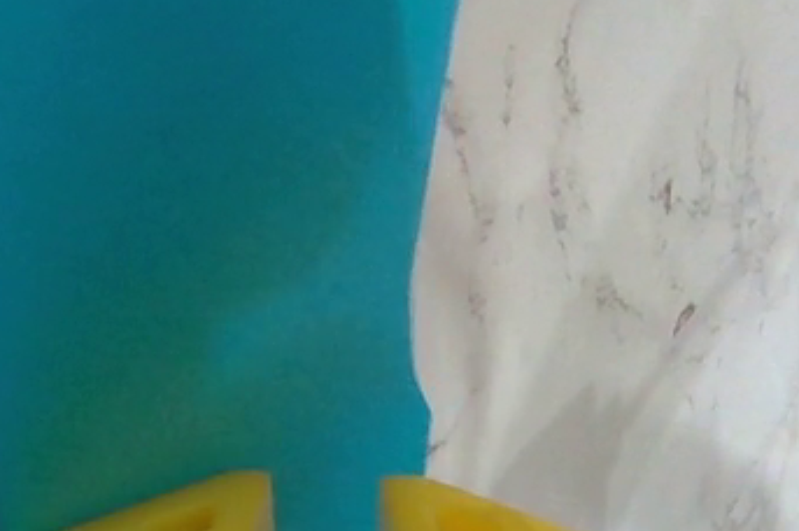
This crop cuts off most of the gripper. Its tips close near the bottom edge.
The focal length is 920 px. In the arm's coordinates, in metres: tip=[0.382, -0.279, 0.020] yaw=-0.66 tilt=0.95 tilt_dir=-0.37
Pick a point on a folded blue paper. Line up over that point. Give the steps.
Folded blue paper: at (110, 33)
Where the gripper would land: (304, 513)
Error right in the picture ≈ -0.019 m
Error up in the picture ≈ 0.051 m
Picture right, in the arm's axes = (cos(yaw), sin(yaw)) = (cos(-0.66), sin(-0.66)) = (0.790, -0.613)
Picture up, in the arm's axes = (-sin(yaw), cos(yaw)) = (0.613, 0.790)
Move = error right · picture right + error up · picture up = -0.019 · (0.790, -0.613) + 0.051 · (0.613, 0.790) = (0.016, 0.052) m
Target = tip + move = (0.382, -0.279) + (0.016, 0.052) = (0.398, -0.227) m
Length of the move = √(0.016² + 0.052²) = 0.054 m
Already lined up (within 0.02 m)? 0.054 ≥ 0.02, so no
